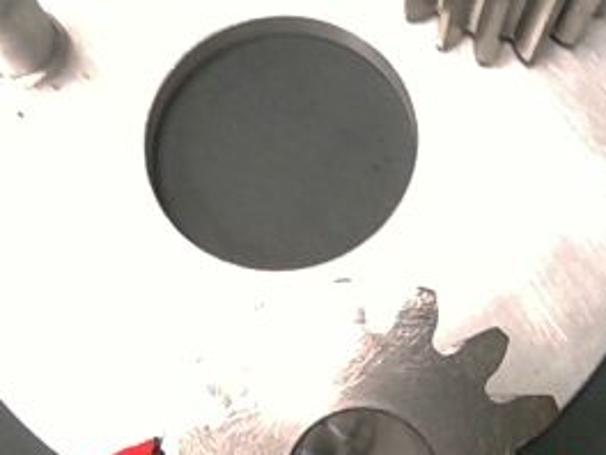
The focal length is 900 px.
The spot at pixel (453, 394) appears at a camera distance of 85 millimeters.
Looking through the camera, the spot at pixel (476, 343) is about 86 millimeters away.
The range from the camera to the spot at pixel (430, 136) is 163 millimeters.
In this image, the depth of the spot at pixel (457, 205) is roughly 160 millimeters.
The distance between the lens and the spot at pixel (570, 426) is 155 millimeters.
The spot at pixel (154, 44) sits 169 millimeters from the camera.
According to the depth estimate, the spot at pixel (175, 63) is 168 millimeters from the camera.
